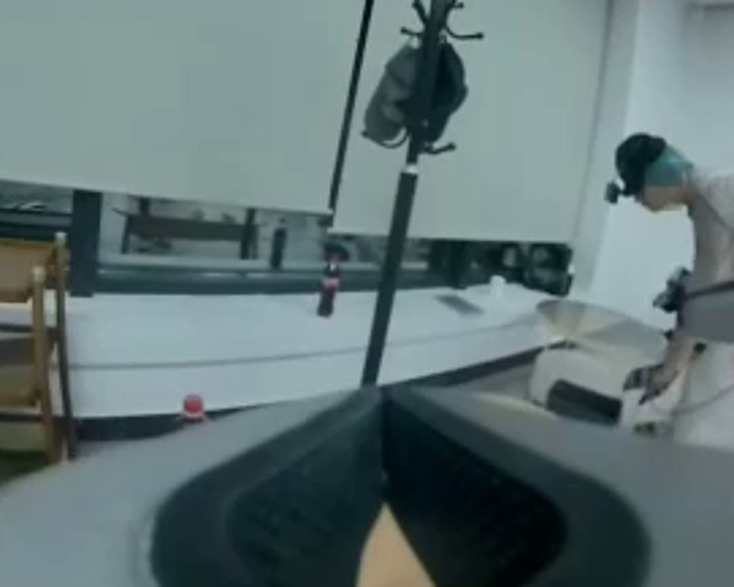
**Question:** What depth does the camera see pixel 77,60 at? Round it. Don't use digits.
**Answer:** Ninety centimetres

**Question:** How far away from the viewer does pixel 402,233 sit? Round it. Don't use digits.
**Answer:** One hundred eight centimetres

**Question:** Say the depth of pixel 643,307. Round it. Don't use digits.
**Answer:** Three hundred six centimetres

**Question:** Which is the far one, pixel 280,328 or pixel 613,225?
**Answer:** Pixel 613,225

**Question:** need distance pixel 280,328 to pixel 280,353
Round it. Don't use digits.
**Answer:** Eight centimetres

**Question:** Give the depth of pixel 166,190 relative to the camera. Round it. Don't use digits.
**Answer:** One hundred nineteen centimetres

